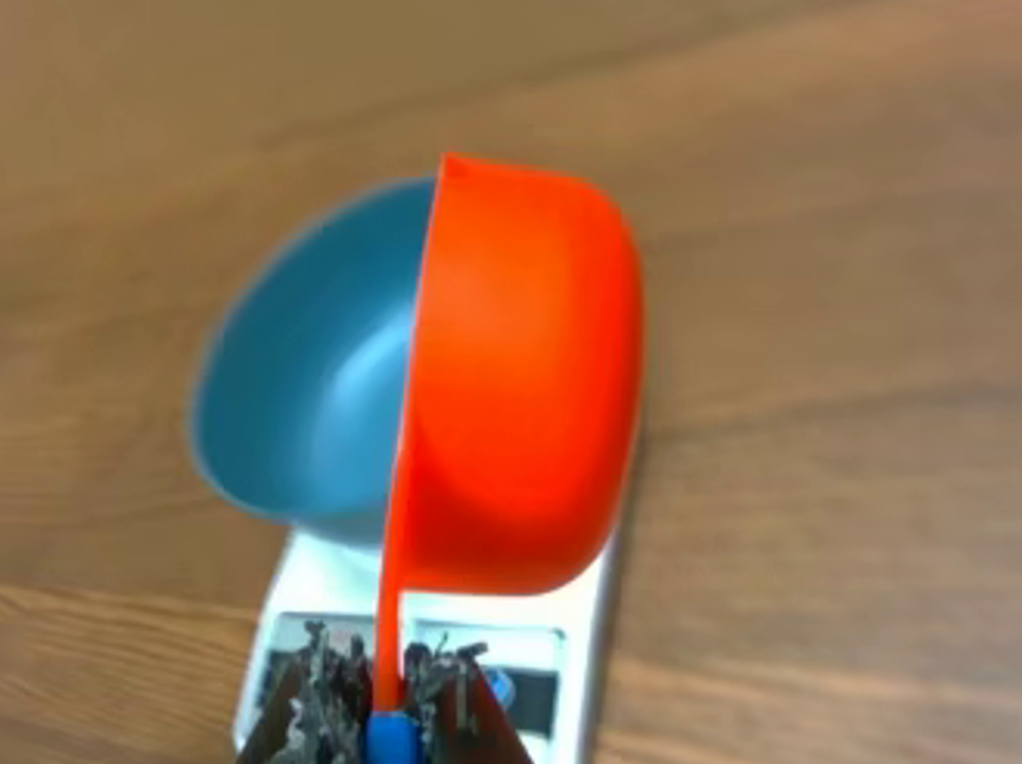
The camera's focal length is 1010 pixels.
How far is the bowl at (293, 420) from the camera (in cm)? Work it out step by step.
Physical size ~ 13.8 cm
Edges: (281, 519), (325, 218)
Size in the image = sqrt((325 - 281)**2 + (519 - 218)**2) = 304 px
Distance = focal length * physical size / size in the image = 1010 * 13.8 / 304 = 45.8 cm
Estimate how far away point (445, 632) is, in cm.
39.5
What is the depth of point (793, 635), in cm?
34.9
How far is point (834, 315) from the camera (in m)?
0.423
